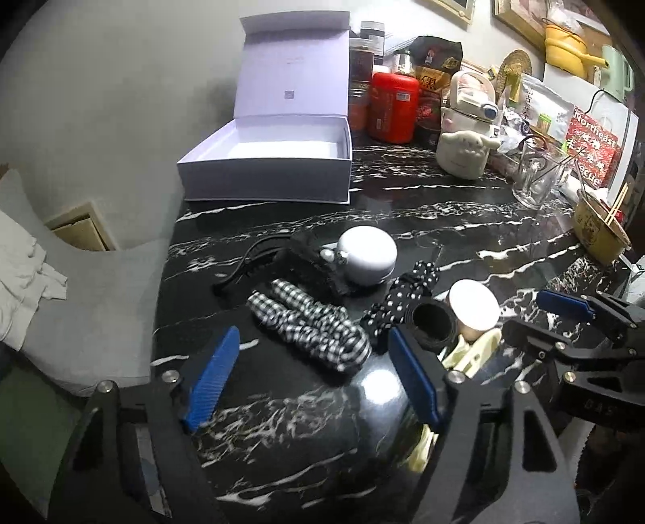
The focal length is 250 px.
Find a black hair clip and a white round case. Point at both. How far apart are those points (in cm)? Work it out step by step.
Black hair clip: pixel (304, 260), depth ≈ 18.9 cm
White round case: pixel (367, 256), depth ≈ 18.6 cm
Difference in the image plane ≈ 4.8 cm
Depth difference = 18.9 − 18.6 = 0.3 cm
Distance = √(difference in the image plane² + depth difference²) = √(4.8² + 0.3²) = 4.8 cm
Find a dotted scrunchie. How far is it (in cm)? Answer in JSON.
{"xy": [403, 294], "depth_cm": 17.2}
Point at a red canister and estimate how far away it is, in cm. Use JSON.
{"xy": [393, 107], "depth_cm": 40.9}
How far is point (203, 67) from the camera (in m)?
0.43
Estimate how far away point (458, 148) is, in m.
0.32
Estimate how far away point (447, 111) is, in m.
0.32
